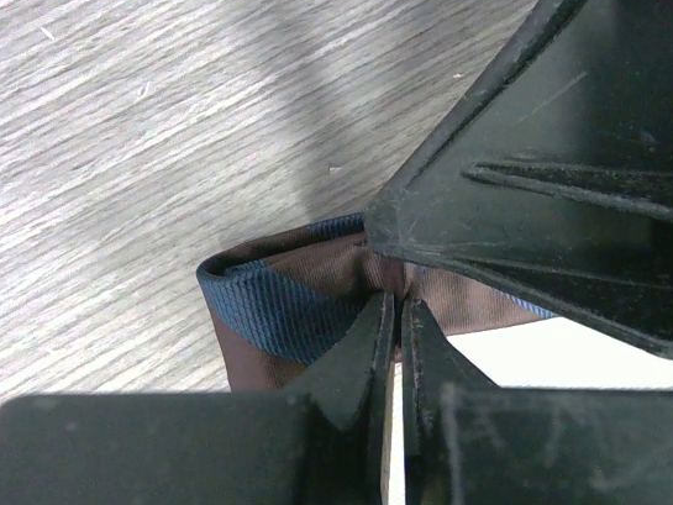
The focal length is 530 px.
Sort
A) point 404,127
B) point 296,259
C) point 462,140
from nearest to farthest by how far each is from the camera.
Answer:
point 462,140 < point 296,259 < point 404,127

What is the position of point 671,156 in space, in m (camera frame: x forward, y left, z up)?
(0.080, -0.054, 0.016)

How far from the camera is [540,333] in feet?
0.580

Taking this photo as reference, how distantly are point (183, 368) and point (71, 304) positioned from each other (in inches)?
1.41

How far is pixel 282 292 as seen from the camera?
13.5 cm

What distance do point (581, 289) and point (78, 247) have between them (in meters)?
0.132

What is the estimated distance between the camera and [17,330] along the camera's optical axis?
0.160 metres

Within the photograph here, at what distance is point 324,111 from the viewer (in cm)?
15.3

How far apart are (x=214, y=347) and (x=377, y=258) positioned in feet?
0.195

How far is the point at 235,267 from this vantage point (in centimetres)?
14.1

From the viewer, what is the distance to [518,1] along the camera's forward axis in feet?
0.494

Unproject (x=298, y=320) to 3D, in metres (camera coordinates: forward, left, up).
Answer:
(0.138, 0.009, -0.017)

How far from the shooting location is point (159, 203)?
0.510ft

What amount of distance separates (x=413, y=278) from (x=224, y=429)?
0.402ft

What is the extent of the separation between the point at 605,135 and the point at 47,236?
14.3 centimetres

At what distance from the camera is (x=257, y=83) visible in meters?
0.150

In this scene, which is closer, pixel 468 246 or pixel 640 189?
pixel 640 189

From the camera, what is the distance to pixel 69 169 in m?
0.151

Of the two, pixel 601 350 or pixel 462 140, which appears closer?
pixel 462 140

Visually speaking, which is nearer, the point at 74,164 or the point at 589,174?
the point at 589,174

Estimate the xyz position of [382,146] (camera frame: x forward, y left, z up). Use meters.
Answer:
(0.157, -0.014, 0.032)

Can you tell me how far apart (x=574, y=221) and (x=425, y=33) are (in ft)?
0.270

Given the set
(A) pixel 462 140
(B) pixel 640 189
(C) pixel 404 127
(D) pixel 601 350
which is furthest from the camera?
(D) pixel 601 350
